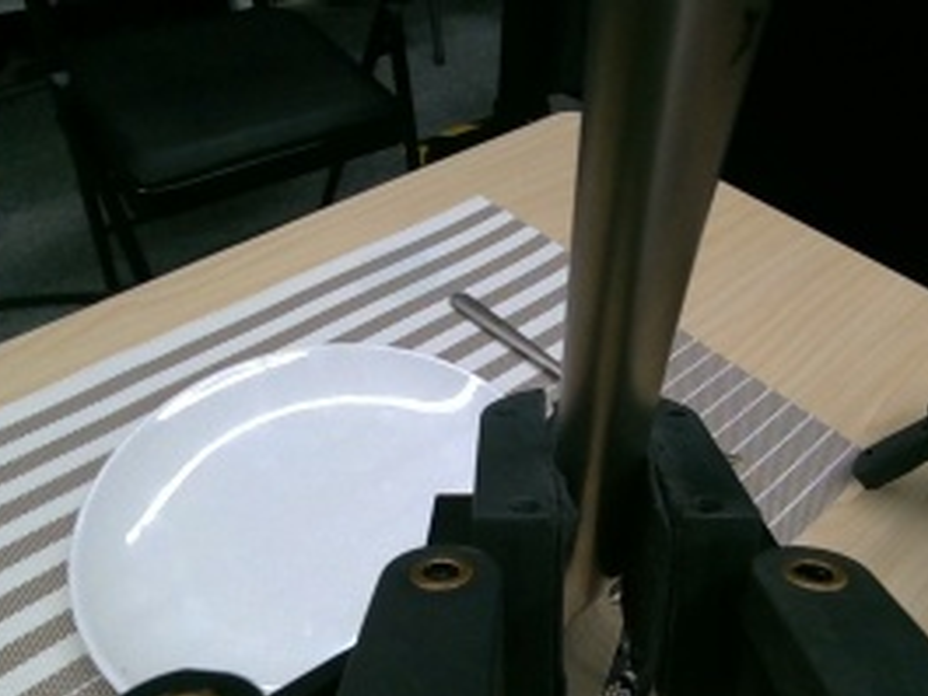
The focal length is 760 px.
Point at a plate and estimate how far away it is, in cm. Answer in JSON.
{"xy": [260, 494], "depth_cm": 33.4}
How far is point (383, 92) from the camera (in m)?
1.046
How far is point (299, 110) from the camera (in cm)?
98.9
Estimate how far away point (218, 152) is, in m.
0.932
